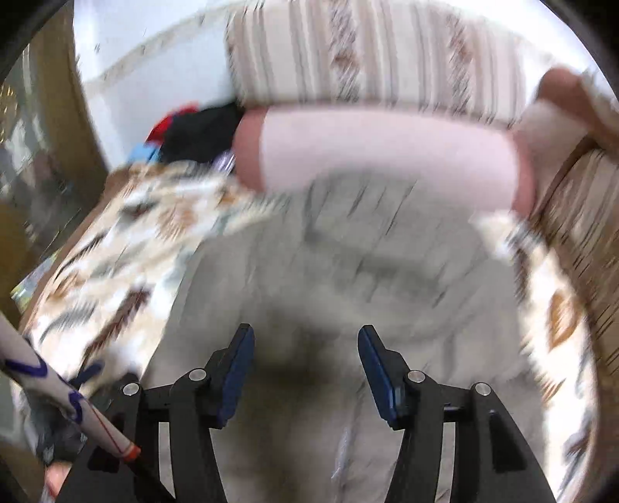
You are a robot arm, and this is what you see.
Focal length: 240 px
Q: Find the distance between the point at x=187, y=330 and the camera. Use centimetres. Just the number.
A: 25.4
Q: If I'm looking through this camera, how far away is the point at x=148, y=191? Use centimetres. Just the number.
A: 54.8
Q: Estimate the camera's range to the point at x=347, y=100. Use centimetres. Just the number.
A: 43.4
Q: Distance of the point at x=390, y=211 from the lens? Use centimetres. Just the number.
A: 25.6
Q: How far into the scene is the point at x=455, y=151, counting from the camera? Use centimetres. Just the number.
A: 40.1
